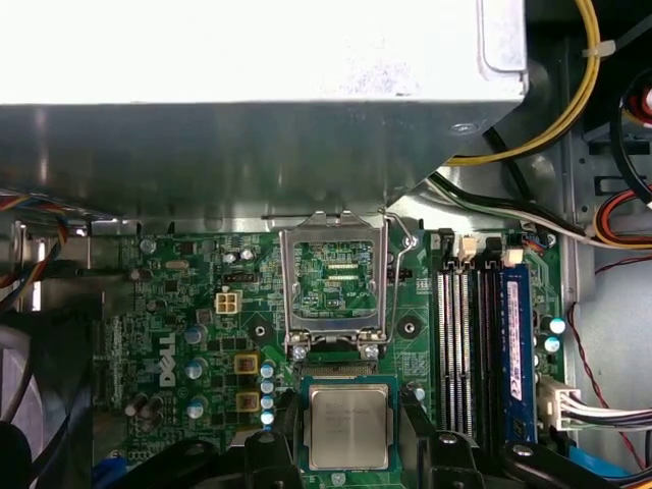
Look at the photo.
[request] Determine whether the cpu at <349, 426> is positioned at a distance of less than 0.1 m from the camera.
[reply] no
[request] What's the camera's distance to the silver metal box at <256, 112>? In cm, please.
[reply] 6.9 cm from the camera.
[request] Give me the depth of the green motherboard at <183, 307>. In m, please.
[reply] Around 0.202 m.
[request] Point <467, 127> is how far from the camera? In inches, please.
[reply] It's roughly 3.1 in from the lens.
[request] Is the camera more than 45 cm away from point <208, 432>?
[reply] no
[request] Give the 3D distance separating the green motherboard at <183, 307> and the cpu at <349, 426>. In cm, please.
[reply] The distance is about 10.3 cm.
